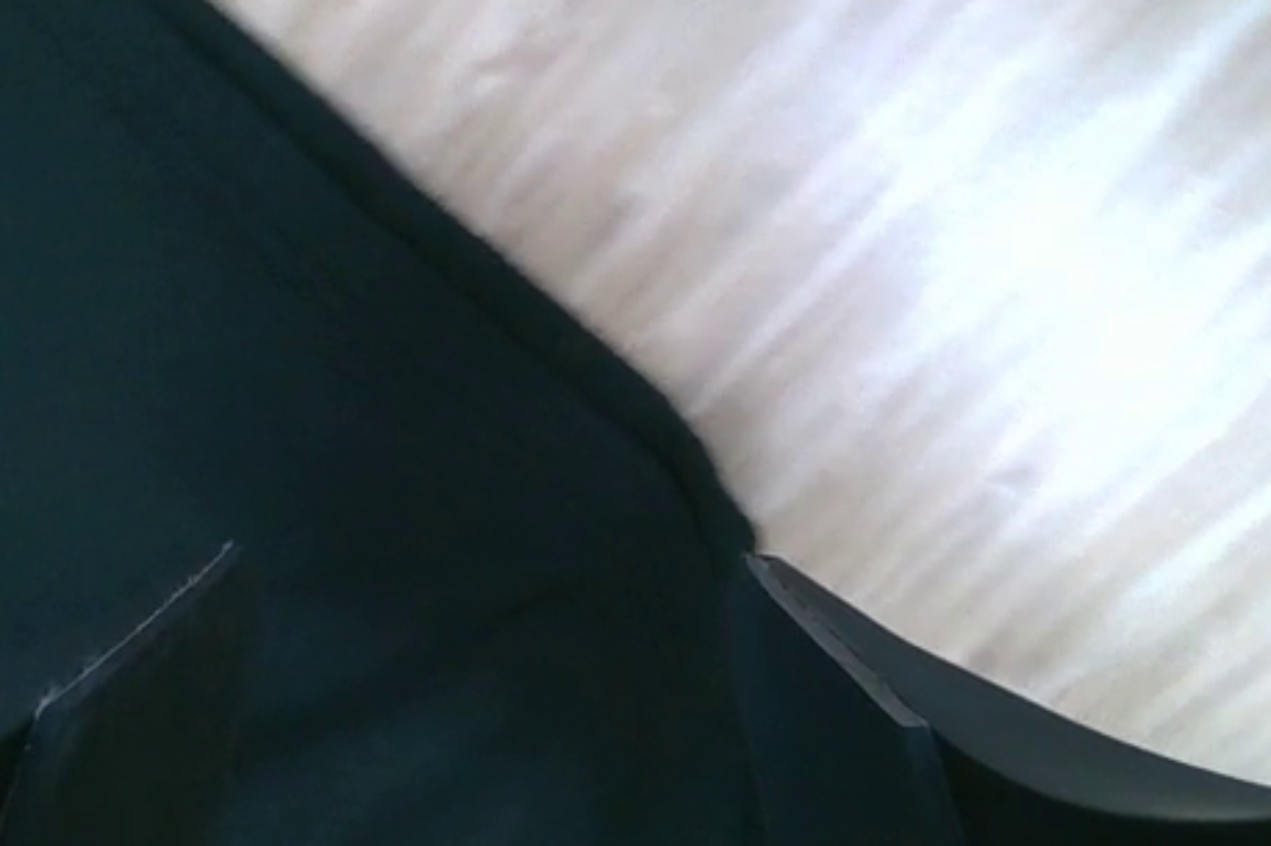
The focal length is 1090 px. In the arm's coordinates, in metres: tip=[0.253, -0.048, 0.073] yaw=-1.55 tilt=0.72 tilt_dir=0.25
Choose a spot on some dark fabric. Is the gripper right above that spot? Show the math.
Dark fabric: at (23, 300)
Where the gripper would land: (556, 482)
Error right in the picture ~ -0.108 m
Error up in the picture ~ 0.033 m
Picture right, in the arm's axes = (cos(yaw), sin(yaw)) = (cos(-1.55), sin(-1.55)) = (0.021, -1.000)
Picture up, in the arm's axes = (-sin(yaw), cos(yaw)) = (1.000, 0.021)
Move = error right * picture right + error up * picture up = -0.108 * (0.021, -1.000) + 0.033 * (1.000, 0.021) = (0.031, 0.109) m
Target = tip + move = (0.253, -0.048) + (0.031, 0.109) = (0.284, 0.061) m
Distance to move = sqrt(0.031**2 + 0.109**2) = 0.113 m
Lined up (within 0.02 m)? 0.113 >= 0.02, so no
